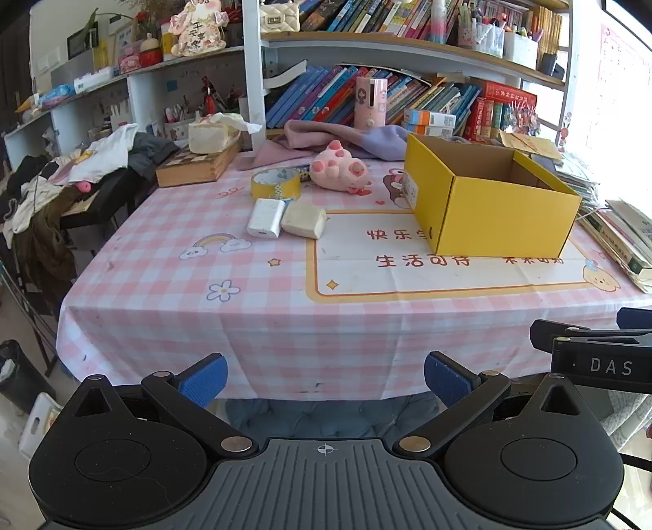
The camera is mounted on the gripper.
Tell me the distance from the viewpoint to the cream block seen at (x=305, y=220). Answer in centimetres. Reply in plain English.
The range from the camera to the cream block seen at (x=305, y=220) is 40.7 centimetres.
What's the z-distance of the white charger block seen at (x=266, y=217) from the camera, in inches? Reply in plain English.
The camera is separated from the white charger block seen at (x=266, y=217) by 16.1 inches.
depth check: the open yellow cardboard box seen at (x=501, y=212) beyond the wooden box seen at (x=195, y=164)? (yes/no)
no
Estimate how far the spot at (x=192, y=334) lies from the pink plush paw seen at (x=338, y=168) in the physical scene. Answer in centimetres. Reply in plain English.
The pink plush paw seen at (x=338, y=168) and the spot at (x=192, y=334) are 36.0 centimetres apart.
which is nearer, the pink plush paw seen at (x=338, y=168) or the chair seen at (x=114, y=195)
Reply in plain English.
When the pink plush paw seen at (x=338, y=168) and the chair seen at (x=114, y=195) are compared by distance to the camera, the closer is the pink plush paw.
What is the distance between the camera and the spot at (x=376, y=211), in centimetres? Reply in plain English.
The camera is separated from the spot at (x=376, y=211) by 49.1 centimetres.
